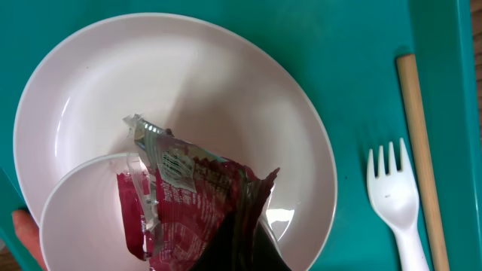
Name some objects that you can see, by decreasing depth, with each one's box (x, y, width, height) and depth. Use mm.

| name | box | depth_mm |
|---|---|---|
| white plastic fork | [367, 139, 62, 132] | 139 |
| white bowl | [40, 154, 109, 117] | 136 |
| white plate | [14, 14, 323, 256] | 135 |
| teal tray | [0, 0, 482, 271] | 125 |
| wooden stick | [396, 54, 54, 217] | 120 |

